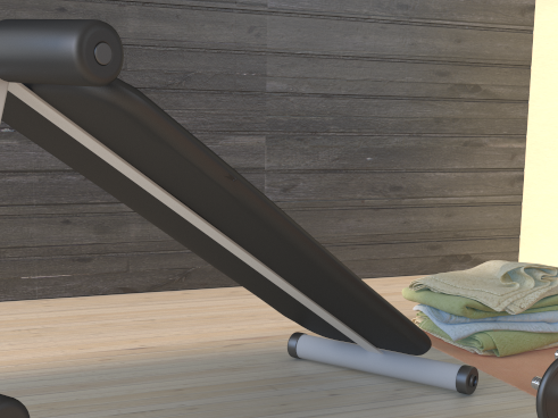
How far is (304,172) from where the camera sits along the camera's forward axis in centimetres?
340

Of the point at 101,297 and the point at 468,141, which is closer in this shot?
the point at 101,297

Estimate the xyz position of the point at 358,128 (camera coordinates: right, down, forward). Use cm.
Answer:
(27, -27, 345)

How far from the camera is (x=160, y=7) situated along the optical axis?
3150 millimetres

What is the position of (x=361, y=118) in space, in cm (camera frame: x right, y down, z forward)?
(28, -31, 345)

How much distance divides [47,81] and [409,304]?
1.97 metres

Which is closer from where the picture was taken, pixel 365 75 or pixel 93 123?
pixel 93 123

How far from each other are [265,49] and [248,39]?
6 cm

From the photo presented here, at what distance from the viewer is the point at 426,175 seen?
3.57 m

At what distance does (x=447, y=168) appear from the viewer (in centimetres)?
360

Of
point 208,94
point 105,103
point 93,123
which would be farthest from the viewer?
point 208,94

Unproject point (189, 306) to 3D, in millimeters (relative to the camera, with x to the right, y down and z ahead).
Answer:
(-268, 293, 3064)

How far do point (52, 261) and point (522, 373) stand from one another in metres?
1.48

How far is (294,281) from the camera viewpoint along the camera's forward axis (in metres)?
1.97

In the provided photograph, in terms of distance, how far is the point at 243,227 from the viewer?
1753 mm

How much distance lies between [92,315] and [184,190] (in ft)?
4.46

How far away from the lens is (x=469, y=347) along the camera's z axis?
2562 millimetres

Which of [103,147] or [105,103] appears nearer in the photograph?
[105,103]

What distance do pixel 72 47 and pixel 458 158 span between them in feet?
8.20

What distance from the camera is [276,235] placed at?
173cm

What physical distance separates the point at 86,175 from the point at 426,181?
6.51 ft

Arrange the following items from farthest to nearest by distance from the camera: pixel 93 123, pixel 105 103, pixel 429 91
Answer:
pixel 429 91
pixel 93 123
pixel 105 103

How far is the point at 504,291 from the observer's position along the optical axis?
8.43ft
